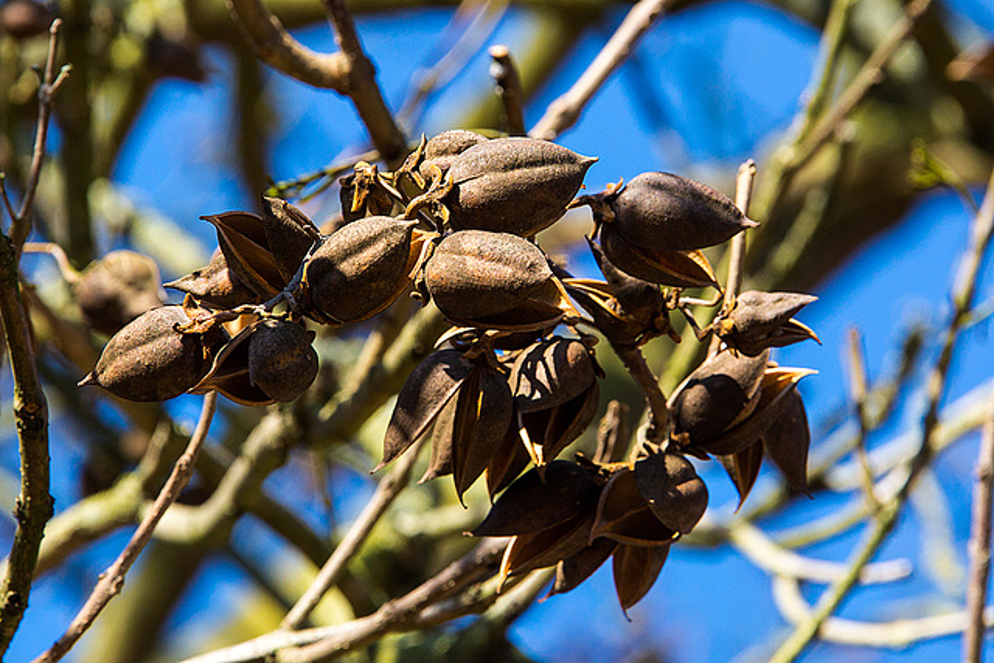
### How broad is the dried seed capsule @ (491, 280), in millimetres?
~21 mm

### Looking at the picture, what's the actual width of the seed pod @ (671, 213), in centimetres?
~1.8 cm

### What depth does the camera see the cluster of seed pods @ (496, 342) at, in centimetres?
~40.6 cm

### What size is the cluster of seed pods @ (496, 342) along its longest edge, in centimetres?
~17.3 cm

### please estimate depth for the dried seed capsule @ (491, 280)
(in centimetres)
~36.1 cm

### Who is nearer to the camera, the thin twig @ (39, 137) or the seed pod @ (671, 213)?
the seed pod

